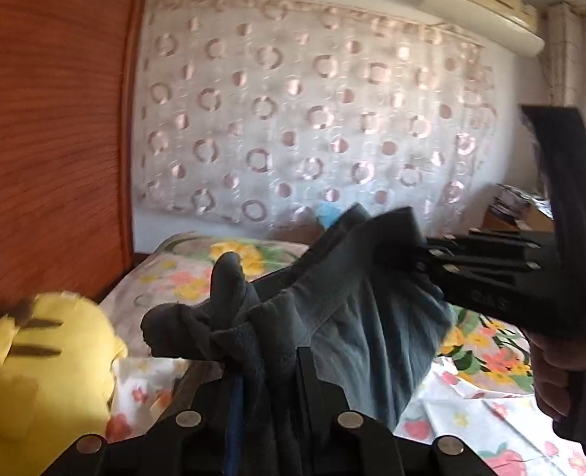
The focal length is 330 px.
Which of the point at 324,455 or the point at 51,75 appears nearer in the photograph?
the point at 324,455

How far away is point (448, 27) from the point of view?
5.219 ft

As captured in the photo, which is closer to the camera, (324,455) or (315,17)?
(324,455)

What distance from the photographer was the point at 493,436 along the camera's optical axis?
0.916ft

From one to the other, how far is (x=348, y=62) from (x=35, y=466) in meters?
2.035

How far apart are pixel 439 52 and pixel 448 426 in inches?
80.84

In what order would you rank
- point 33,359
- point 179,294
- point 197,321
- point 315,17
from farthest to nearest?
point 315,17 > point 179,294 > point 33,359 > point 197,321

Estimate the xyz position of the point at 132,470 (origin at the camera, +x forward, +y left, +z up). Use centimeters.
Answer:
(5.4, 3.6, -5.2)

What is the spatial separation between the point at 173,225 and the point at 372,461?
2076 millimetres

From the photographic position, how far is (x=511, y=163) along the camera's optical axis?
6.148ft

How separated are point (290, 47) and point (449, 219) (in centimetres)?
142.7

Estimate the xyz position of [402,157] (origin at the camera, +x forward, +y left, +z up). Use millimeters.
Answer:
(1878, -655, 493)

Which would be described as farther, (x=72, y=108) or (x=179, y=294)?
(x=179, y=294)

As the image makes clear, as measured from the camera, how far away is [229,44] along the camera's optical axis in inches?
64.24

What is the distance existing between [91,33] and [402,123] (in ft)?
5.470

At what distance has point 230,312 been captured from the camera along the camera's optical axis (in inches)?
4.84

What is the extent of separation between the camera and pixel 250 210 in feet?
6.433

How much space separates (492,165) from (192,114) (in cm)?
190.8

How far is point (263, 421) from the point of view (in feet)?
0.326

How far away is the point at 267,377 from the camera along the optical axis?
105 millimetres

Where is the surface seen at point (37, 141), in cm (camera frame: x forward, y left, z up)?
(51.0, 51.4, 22.2)

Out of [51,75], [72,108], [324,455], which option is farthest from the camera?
[72,108]

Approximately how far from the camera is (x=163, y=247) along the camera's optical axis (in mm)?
1160
